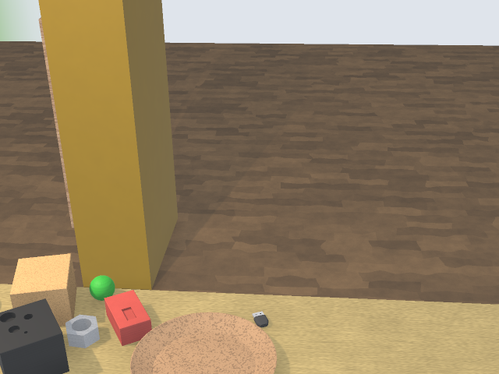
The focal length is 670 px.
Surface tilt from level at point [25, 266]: 0 deg
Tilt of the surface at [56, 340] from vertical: 0 deg
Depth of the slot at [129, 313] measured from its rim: 0.003 m
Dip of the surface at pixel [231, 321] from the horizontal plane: 28 deg
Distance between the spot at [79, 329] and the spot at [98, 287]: 0.065 m
